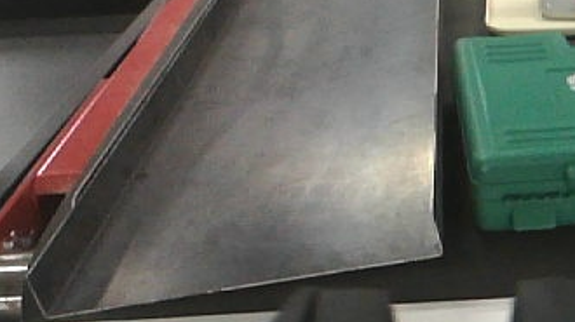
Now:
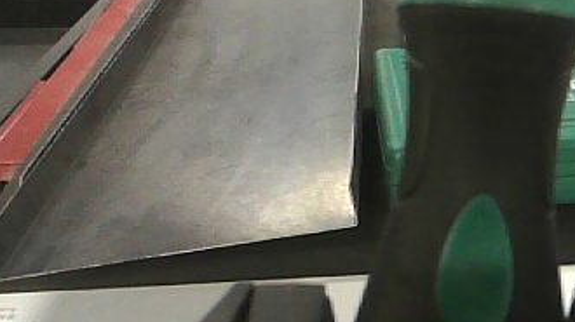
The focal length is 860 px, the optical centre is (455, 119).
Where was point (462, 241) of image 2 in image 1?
moved
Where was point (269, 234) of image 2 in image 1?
[342, 264]
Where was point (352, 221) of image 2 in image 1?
[436, 250]
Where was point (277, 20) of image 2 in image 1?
[349, 4]
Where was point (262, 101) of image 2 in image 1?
[333, 100]
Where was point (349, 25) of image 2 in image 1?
[425, 8]
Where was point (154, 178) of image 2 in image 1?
[217, 193]
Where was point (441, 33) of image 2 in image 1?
moved
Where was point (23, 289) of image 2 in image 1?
[80, 321]
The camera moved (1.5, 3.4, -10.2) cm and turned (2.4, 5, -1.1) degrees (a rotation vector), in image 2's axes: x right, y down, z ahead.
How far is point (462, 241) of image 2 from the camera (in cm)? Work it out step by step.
Same point in image 1: it moved, so can't triangulate
Depth ≈ 10.1 cm
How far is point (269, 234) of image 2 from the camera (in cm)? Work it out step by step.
Same point in image 1: (342, 264)
Lens distortion: small
With the camera's turn undone = (342, 264) rotated by (-2.4, -5, 1.1) degrees = (260, 301)
Disparity in y = 301 - 234 = 67 px
Pixels from centre = 301 - 119 = 182 px
Depth = (focal length · move down - pixels from centre · move ahead) / disparity = (860 · 3.4 - 182 · (-10.2)) / 67 = (2924 - (-1856.4)) / 67 = 4780.4 / 67 = 71.3 cm
